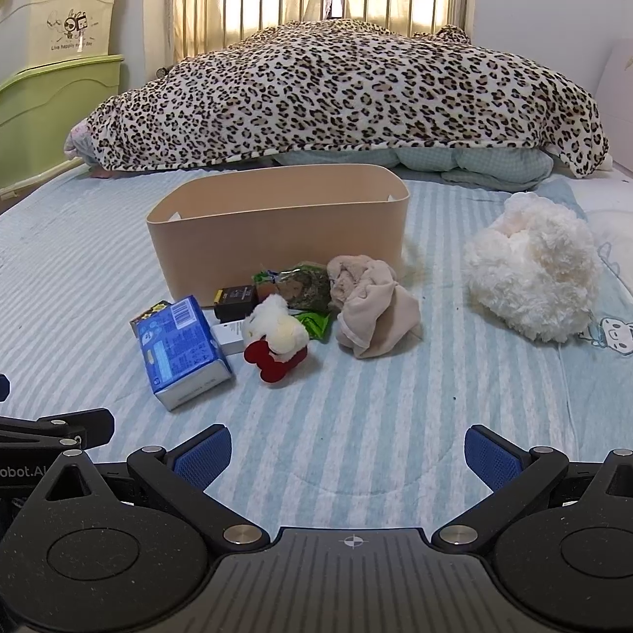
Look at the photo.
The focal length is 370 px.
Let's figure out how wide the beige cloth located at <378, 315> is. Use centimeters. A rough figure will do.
7 centimeters
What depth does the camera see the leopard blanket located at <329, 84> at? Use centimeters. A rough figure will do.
67 centimeters
